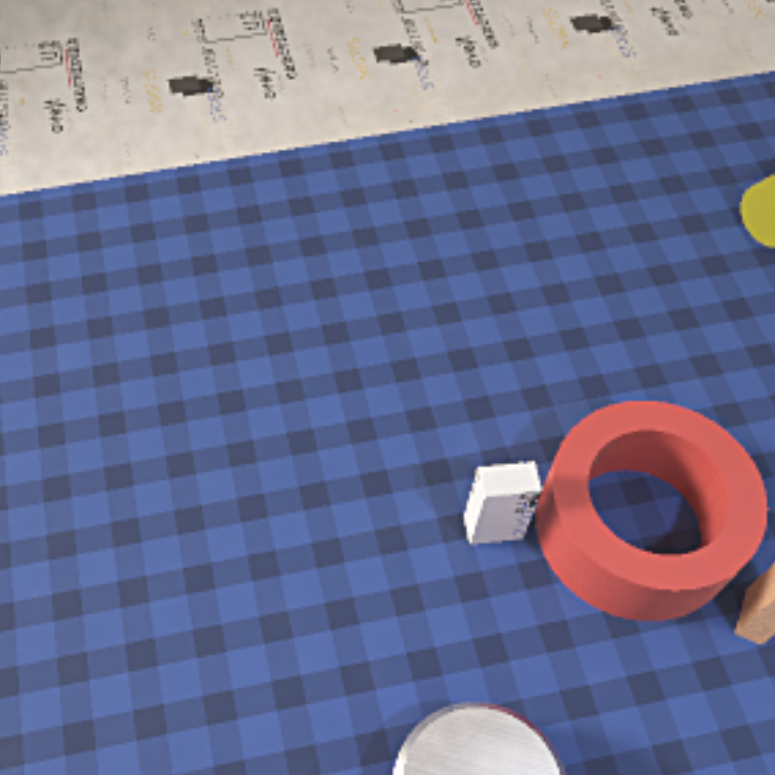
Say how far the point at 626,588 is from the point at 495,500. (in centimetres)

8.2

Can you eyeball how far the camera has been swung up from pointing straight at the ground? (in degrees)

33

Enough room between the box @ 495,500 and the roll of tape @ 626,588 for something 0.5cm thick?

Yes.

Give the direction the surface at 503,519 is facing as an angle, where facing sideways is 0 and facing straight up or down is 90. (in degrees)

0

